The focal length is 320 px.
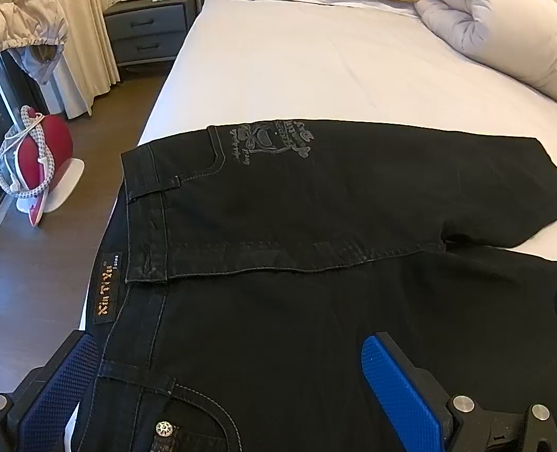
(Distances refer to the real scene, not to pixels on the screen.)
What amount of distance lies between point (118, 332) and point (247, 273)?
0.088m

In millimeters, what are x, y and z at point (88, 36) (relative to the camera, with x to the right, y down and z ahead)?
(-885, -959, 1189)

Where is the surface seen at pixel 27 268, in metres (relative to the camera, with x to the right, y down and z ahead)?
(-0.766, 0.123, 0.774)

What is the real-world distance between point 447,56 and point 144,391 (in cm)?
107.8

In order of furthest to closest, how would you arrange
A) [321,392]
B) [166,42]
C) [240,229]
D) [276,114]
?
[166,42], [276,114], [240,229], [321,392]

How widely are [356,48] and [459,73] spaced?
29.6 cm

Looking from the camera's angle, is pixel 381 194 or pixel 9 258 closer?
pixel 381 194

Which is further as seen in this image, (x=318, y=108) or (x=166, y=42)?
(x=166, y=42)

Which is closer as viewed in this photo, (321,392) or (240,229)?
(321,392)

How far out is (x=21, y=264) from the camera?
77.8cm

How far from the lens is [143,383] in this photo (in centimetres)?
14.7

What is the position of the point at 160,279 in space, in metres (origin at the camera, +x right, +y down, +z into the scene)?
(-0.073, 0.033, 0.191)

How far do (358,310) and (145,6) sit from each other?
172.4 cm

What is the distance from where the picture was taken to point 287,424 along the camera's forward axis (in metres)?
0.142

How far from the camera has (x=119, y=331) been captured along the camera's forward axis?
0.549 ft

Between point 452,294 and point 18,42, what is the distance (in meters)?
1.095

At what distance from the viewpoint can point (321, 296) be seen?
0.633 feet

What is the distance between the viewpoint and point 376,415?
148 millimetres

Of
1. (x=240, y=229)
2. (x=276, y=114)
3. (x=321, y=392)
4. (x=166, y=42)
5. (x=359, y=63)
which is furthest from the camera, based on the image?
(x=166, y=42)

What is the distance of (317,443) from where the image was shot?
13.6cm

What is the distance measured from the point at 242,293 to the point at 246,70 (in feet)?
1.621

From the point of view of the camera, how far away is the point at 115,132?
123.4 centimetres

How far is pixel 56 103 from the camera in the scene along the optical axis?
1231mm
